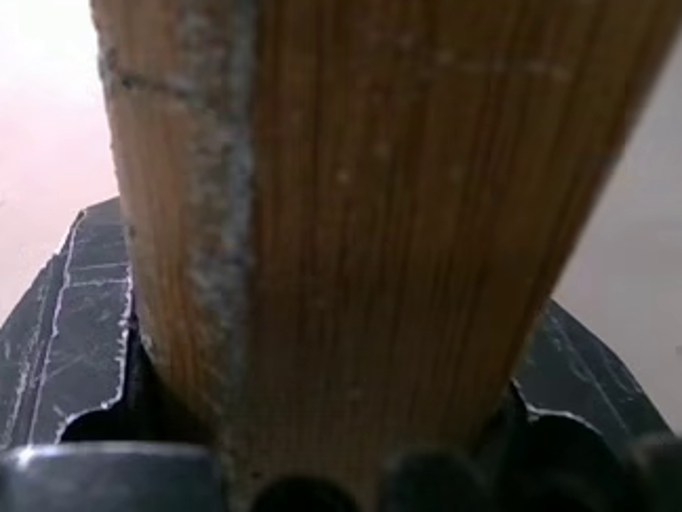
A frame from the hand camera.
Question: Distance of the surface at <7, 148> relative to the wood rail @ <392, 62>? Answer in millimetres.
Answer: 185 millimetres

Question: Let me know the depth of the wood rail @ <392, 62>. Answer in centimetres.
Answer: 5.4 centimetres

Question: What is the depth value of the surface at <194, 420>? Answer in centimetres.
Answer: 6.6 centimetres

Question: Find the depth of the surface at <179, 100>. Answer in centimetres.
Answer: 5.7 centimetres

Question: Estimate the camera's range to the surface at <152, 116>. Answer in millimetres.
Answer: 60 millimetres

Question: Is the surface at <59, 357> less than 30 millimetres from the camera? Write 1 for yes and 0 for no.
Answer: 0

